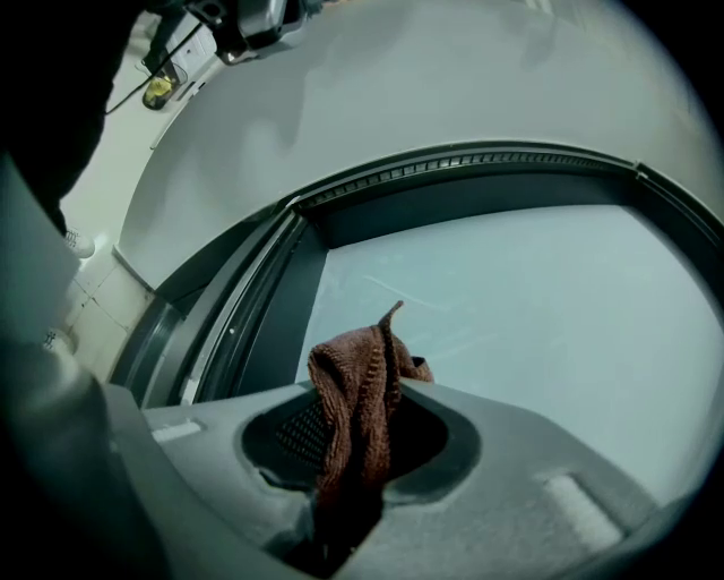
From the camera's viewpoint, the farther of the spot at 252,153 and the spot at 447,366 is the spot at 252,153.
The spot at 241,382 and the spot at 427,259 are 20.0 cm apart.
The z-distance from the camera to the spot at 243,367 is 9.1 cm.
